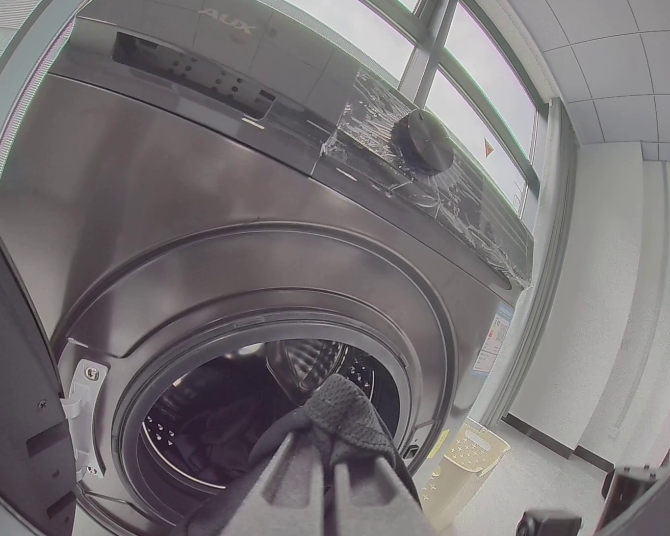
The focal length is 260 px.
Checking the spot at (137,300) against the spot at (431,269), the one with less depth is the spot at (137,300).
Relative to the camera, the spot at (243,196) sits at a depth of 16cm.
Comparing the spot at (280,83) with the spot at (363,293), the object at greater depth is the spot at (363,293).
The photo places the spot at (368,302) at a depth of 22cm.
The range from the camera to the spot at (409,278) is 23cm.
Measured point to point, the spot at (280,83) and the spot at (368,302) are 18cm apart.
